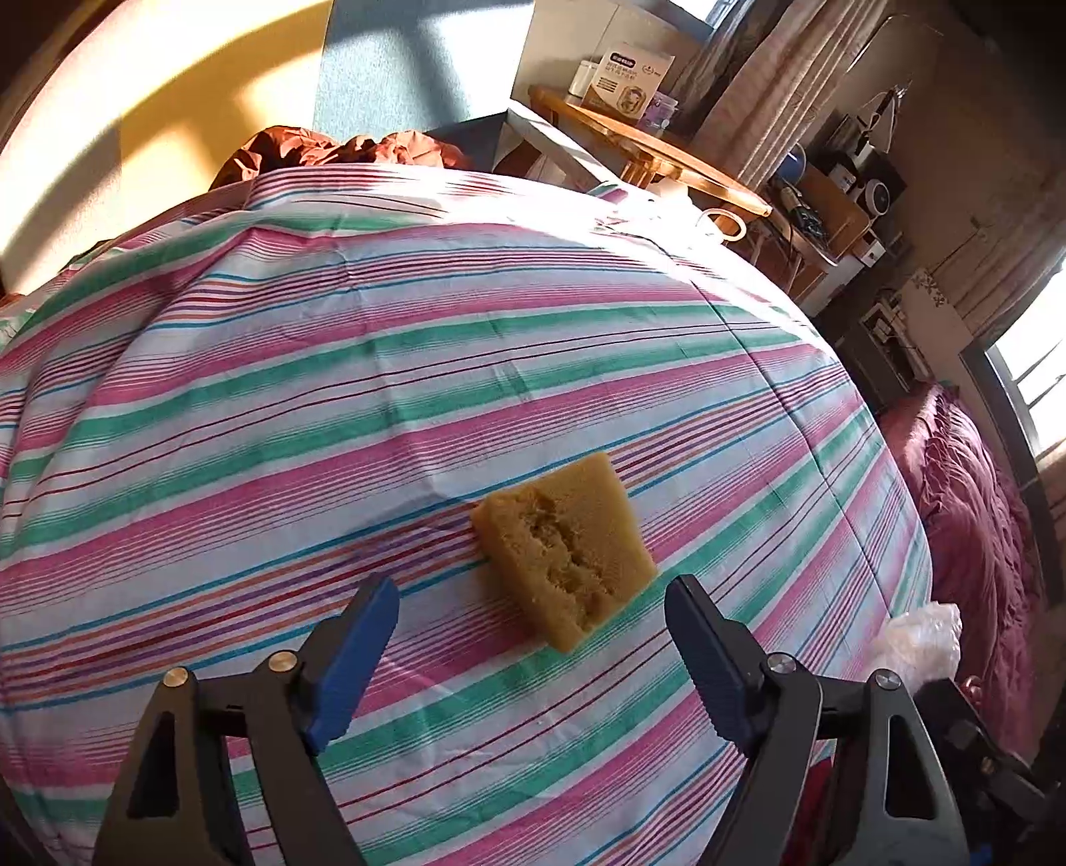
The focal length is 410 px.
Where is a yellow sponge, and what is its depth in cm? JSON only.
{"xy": [560, 536], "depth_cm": 15.9}
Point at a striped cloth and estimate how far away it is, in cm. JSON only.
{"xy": [272, 401], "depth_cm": 17.3}
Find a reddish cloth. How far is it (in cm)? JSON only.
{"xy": [316, 151], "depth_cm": 31.5}
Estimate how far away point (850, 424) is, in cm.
38.2
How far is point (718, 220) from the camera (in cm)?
78.0
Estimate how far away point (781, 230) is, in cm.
112.1
